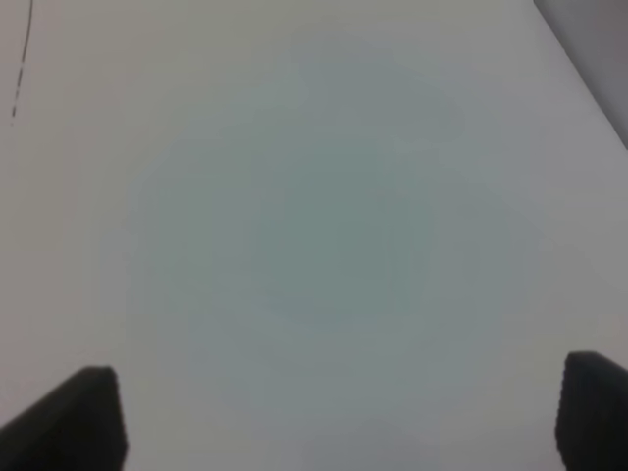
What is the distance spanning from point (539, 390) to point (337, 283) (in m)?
0.13

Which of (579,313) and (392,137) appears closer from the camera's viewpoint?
(579,313)

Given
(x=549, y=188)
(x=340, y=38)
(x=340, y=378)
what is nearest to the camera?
(x=340, y=378)

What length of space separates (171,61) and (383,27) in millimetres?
180

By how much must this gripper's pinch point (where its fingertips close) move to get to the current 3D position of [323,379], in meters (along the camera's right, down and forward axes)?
(0.001, 0.049, 0.211)

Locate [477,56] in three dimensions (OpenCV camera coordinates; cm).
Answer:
(13.0, -14.5, 48.6)

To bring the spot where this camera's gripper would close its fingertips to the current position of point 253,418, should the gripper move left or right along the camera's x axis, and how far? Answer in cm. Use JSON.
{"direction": "left", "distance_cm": 3.6}

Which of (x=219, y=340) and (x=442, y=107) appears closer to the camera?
(x=219, y=340)

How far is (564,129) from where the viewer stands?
0.43 m

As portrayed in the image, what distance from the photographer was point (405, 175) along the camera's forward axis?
1.358ft

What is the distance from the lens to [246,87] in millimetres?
473

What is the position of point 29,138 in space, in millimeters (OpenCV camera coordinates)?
(-212, -72, 448)

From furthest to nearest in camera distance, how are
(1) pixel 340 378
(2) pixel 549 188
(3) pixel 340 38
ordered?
(3) pixel 340 38 → (2) pixel 549 188 → (1) pixel 340 378

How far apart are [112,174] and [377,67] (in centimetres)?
22.2

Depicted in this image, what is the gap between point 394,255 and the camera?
376mm

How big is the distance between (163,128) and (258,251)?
13.8cm

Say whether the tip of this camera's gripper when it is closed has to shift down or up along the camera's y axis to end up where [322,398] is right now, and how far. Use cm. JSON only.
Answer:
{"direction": "down", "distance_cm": 5.8}

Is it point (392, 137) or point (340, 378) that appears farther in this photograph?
point (392, 137)

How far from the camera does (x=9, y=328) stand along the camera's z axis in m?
0.36

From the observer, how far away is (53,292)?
1.213 feet

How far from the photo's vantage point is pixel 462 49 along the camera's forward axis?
0.49 m

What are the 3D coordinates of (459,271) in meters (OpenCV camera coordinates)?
(0.088, 0.021, 0.368)

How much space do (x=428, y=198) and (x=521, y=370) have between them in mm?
127

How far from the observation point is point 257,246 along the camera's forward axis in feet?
1.26

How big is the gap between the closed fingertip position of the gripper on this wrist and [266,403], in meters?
0.21

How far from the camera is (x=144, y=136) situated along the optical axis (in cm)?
44.5

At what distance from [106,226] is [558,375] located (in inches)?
11.49
